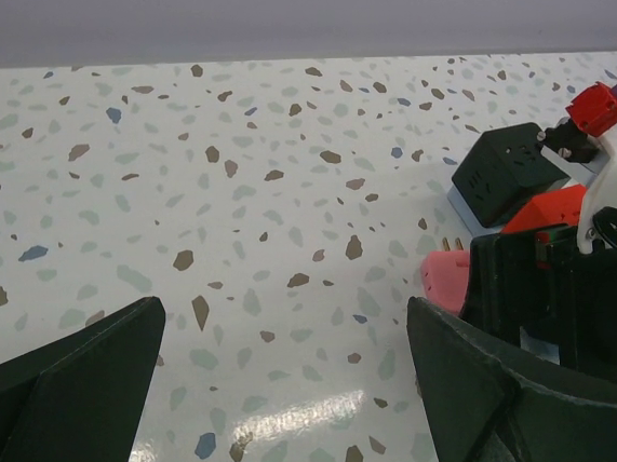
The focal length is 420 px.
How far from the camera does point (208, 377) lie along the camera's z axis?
286 mm

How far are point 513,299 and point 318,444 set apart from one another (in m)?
0.156

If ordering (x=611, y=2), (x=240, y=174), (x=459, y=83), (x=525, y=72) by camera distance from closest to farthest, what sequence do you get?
(x=240, y=174) < (x=459, y=83) < (x=525, y=72) < (x=611, y=2)

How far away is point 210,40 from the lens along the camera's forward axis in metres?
0.477

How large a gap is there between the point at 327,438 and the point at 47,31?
0.464 metres

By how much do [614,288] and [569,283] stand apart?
0.066 ft

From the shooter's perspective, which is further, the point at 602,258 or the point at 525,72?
the point at 525,72

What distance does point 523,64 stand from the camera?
56.0 cm

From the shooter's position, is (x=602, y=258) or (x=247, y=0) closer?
(x=602, y=258)

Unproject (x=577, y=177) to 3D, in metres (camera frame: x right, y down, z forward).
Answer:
(0.145, -0.029, 0.226)

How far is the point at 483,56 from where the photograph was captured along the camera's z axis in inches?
21.76

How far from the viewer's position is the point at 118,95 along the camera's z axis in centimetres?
41.3

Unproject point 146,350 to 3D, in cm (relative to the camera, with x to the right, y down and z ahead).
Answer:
(-5.1, 3.8, 13.2)

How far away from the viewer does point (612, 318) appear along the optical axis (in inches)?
7.97

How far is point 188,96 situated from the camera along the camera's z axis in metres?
0.428

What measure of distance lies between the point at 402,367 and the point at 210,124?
11.13 inches

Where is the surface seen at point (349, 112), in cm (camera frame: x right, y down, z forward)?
(4.4, -12.7, 45.3)

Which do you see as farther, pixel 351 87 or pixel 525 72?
pixel 525 72

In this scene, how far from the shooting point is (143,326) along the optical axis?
0.129 m

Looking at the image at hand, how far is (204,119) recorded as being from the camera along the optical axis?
1.359 feet

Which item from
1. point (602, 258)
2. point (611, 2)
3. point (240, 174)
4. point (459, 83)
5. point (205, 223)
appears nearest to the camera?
point (602, 258)

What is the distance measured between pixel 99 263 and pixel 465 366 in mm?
294

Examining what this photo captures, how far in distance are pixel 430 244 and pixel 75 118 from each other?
347mm
